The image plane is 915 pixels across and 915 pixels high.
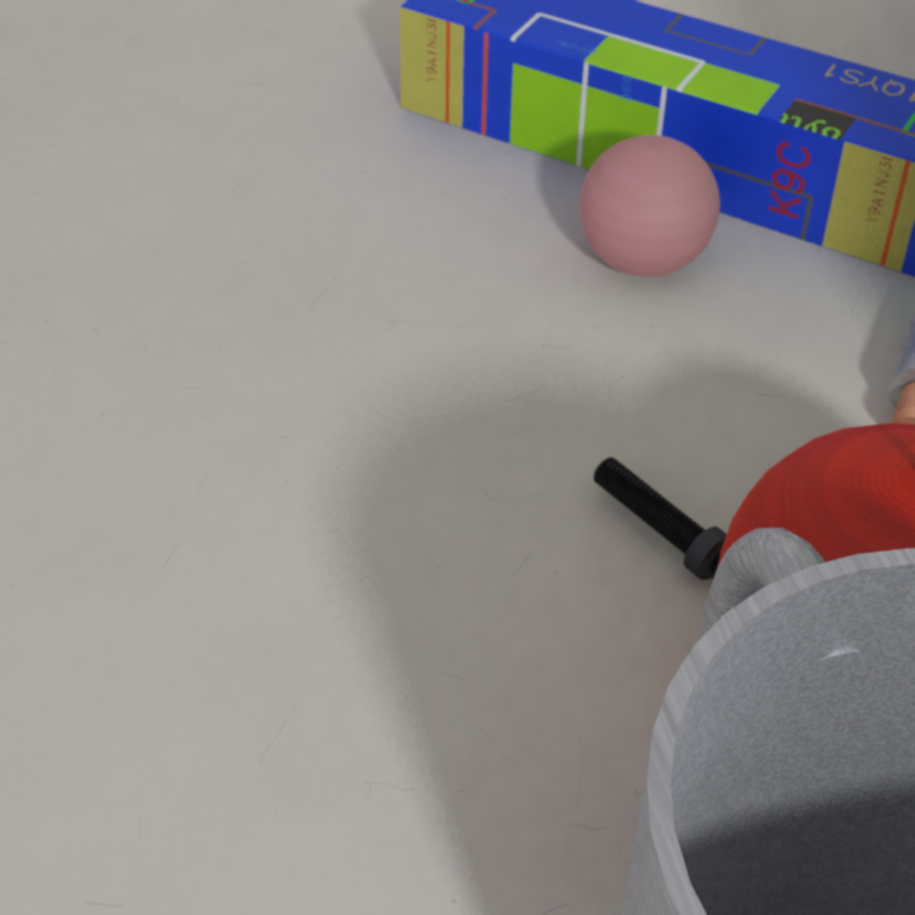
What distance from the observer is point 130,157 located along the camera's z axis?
1.649ft

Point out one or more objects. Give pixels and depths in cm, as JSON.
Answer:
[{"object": "mug", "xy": [787, 743], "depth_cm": 25.6}]

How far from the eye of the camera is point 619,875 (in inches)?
12.68

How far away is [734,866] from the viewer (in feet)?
0.912

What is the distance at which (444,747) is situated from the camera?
0.344m

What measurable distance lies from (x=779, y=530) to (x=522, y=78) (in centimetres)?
26.6

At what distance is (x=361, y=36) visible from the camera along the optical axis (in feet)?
1.832

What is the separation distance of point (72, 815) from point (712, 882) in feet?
0.443

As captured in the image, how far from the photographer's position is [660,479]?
403 millimetres

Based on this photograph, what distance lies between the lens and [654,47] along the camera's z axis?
0.481 meters

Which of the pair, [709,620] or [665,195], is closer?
[709,620]

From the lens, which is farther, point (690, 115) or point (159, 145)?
point (159, 145)

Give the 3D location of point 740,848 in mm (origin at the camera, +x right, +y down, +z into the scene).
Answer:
(49, 67, 274)

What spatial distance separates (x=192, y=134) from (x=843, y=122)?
20.4 cm

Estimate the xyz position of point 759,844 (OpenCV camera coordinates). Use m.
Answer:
(0.052, 0.067, 0.276)

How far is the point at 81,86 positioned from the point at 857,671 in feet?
1.235

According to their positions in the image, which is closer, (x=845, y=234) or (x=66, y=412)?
(x=66, y=412)

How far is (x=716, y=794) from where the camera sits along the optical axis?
254 millimetres
